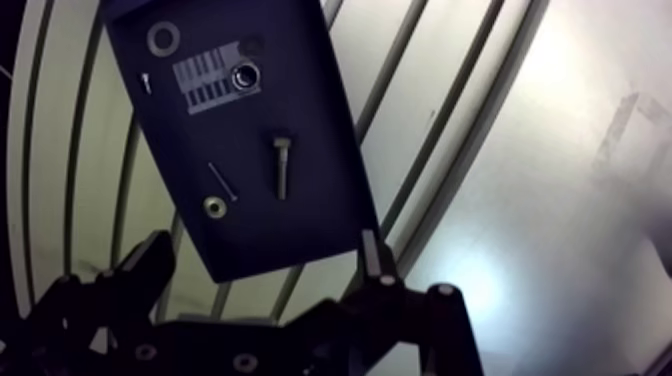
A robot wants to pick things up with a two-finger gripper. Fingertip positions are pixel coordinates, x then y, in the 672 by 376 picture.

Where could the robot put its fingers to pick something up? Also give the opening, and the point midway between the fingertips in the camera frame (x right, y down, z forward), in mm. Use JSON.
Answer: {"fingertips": [[260, 165], [305, 167]], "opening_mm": 30, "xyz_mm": [-33, -21, 255]}

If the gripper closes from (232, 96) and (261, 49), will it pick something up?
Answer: Yes

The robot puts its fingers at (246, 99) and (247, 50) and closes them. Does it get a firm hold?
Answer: Yes

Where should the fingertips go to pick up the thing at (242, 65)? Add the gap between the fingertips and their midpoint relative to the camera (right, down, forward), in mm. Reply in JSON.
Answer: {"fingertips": [[226, 50], [265, 100]], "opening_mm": 41, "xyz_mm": [-54, -77, 227]}

